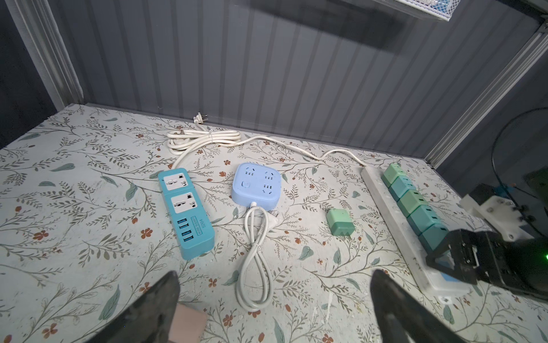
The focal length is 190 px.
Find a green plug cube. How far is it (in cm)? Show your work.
Position in the image: (339, 220)
Endpoints: (329, 226), (351, 218)
Size in the image = √((351 − 329)² + (226 − 218)²) = 23 px
True size ≈ 4.8 cm
Distance from the camera = focal length × true size / size in the image = 190 × 4.8 / 23 = 39.7 cm
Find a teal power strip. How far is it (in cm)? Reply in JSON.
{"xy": [193, 227], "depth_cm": 29.4}
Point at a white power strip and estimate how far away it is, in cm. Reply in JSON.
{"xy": [436, 283], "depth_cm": 33.0}
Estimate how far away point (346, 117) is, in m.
0.634
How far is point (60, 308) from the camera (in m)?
0.220
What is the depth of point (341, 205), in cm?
44.9
